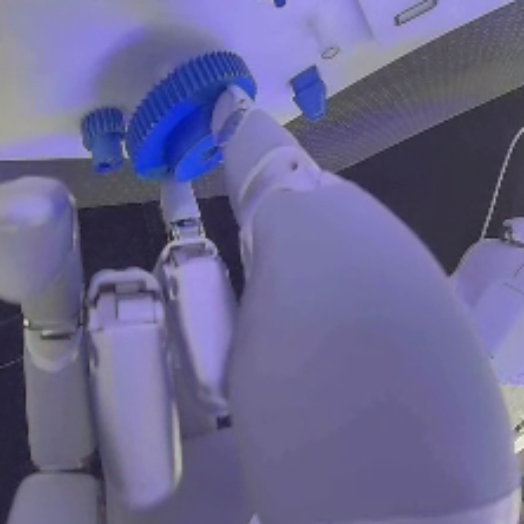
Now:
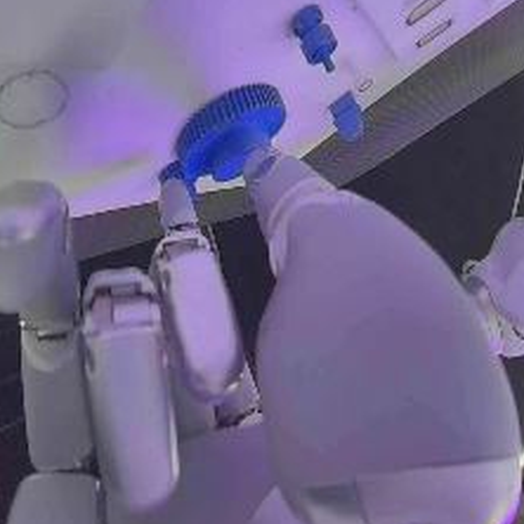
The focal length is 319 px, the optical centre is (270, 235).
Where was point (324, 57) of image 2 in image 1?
out of view
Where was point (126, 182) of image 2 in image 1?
[42, 128]
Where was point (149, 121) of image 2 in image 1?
[60, 48]
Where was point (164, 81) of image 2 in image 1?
out of view
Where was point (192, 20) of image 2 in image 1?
out of view
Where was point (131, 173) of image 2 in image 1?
[46, 116]
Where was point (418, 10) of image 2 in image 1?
out of view
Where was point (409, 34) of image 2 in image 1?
out of view
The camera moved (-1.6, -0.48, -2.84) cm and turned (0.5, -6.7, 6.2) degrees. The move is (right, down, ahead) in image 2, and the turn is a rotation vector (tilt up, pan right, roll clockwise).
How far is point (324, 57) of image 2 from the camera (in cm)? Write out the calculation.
Match in image 1: out of view, so can't triangulate
Depth ≈ 11.6 cm
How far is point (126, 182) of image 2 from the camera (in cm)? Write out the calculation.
Match in image 1: (42, 128)
Lens distortion: too large to triangulate
Depth ≈ 16.5 cm
